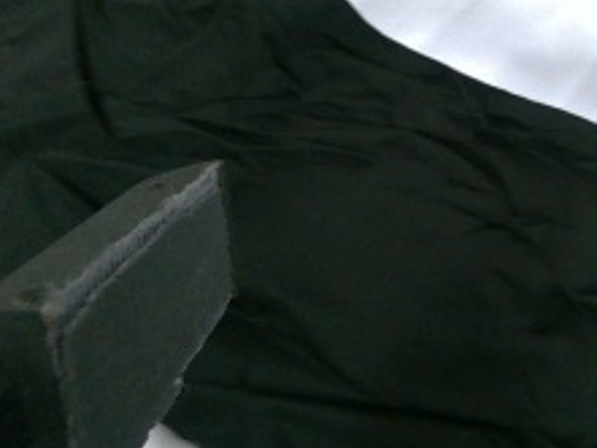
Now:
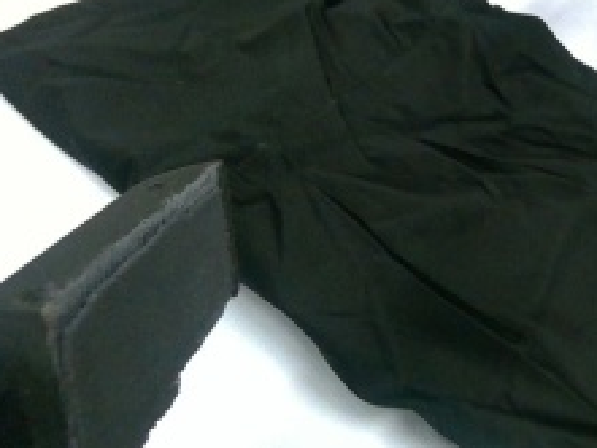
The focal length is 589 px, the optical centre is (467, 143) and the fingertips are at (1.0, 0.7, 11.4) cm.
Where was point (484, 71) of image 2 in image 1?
[273, 50]
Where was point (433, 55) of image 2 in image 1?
[221, 38]
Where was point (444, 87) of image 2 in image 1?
[229, 69]
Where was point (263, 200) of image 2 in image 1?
out of view
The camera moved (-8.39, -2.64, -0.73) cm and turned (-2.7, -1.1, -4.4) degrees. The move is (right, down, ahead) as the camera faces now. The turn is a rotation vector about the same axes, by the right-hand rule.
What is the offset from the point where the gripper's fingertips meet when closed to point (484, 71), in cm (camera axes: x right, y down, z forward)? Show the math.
Same point in image 1: (273, 50)
Lens distortion: small
Without the rotation = (273, 50) rotated by (2.7, 1.1, 4.4) degrees = (293, 8)
Disparity in x = 293 - 484 = -191 px
Pixels from centre = 293 - 467 = -174 px
Depth = (focal length · move right - pixels from centre · move ahead) / disparity = (589 · (-8.39) - (-174) · (-0.73)) / (-191) = (-4941.71 - 127.02) / (-191) = -5068.73 / (-191) = 26.5 cm
Right of the camera = (x - centre x) · depth / focal length = (484 - 467) · 26.5 / 589 = 0.8 cm
Down from the camera = (y - centre y) · depth / focal length = (71 - 143) · 26.5 / 589 = -3.2 cm
Offset = (right, down, depth) - fingertips = (0.8, -3.2, 26.5) - (1.0, 0.7, 11.4) = (-0.2, -3.9, 15.1) cm
Between the fingers? no
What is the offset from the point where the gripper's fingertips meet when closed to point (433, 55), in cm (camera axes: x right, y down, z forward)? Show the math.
Same point in image 1: (221, 38)
Lens distortion: small
Without the rotation = (221, 38) rotated by (2.7, 1.1, 4.4) degrees = (242, -8)
Disparity in x = 242 - 433 = -191 px
Pixels from centre = 242 - 467 = -225 px
Depth = (focal length · move right - pixels from centre · move ahead) / disparity = (589 · (-8.39) - (-225) · (-0.73)) / (-191) = (-4941.71 - 164.25) / (-191) = -5105.96 / (-191) = 26.7 cm
Right of the camera = (x - centre x) · depth / focal length = (433 - 467) · 26.7 / 589 = -1.5 cm
Down from the camera = (y - centre y) · depth / focal length = (55 - 143) · 26.7 / 589 = -4.0 cm
Offset = (right, down, depth) - fingertips = (-1.5, -4.0, 26.7) - (1.0, 0.7, 11.4) = (-2.5, -4.7, 15.3) cm
Between the fingers? no
